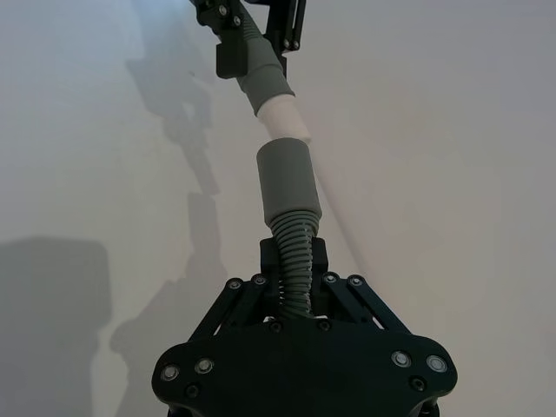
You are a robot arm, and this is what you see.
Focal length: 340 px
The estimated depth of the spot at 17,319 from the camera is 16.1cm.
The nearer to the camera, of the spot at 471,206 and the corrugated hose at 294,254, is the corrugated hose at 294,254.
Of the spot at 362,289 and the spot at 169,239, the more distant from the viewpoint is the spot at 169,239.
